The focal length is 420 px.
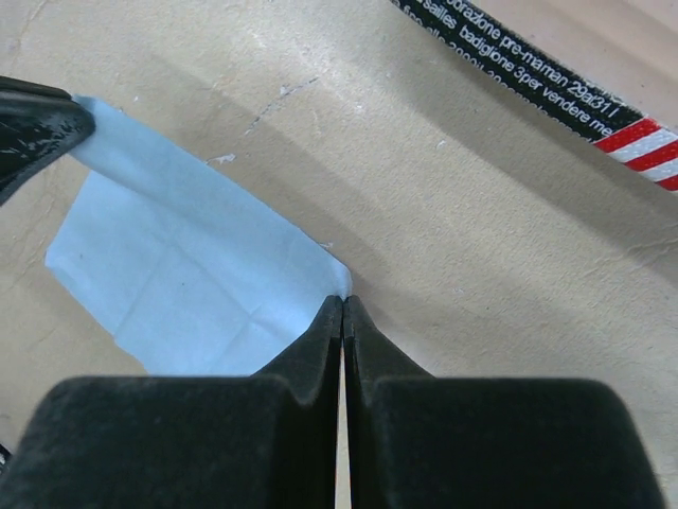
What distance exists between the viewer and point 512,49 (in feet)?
0.303

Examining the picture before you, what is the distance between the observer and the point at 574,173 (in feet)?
0.464

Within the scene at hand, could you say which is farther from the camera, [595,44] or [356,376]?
[595,44]

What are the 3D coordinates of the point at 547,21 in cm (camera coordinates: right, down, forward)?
(6.5, -7.7, 13.3)

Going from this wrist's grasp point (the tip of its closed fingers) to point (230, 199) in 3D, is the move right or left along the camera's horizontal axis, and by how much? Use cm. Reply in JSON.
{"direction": "left", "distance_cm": 4.5}

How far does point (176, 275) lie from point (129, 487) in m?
0.173

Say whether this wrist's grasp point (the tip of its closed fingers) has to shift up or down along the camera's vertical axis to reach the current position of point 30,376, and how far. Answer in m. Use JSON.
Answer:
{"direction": "down", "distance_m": 0.051}

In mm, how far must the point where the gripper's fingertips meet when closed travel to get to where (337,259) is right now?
27

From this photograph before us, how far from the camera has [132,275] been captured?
7.80 inches

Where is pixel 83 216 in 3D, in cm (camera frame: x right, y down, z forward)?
(-12.7, -2.1, 19.9)

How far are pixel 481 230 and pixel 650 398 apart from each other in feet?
0.289

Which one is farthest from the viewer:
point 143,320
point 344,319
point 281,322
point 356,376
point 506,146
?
point 143,320

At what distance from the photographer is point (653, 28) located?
0.414 ft

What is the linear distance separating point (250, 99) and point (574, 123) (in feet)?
0.389

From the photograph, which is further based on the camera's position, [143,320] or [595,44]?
[143,320]

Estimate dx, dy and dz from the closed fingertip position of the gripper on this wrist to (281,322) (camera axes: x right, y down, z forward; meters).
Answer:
(-0.026, 0.011, 0.028)

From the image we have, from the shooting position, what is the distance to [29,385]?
0.238 metres

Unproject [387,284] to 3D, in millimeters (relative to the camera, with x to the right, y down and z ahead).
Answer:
(17, 10, 168)

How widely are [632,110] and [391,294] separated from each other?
0.335ft

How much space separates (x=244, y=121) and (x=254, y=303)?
7.6 cm

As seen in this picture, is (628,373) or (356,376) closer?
(356,376)

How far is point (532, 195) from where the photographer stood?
0.481 feet

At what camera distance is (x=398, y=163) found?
0.512ft

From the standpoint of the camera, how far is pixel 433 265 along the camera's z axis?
0.161 meters

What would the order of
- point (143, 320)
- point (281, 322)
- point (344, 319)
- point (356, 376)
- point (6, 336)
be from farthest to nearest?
point (6, 336), point (143, 320), point (281, 322), point (344, 319), point (356, 376)

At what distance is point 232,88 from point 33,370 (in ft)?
0.655

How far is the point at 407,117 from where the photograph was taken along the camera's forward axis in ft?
0.496
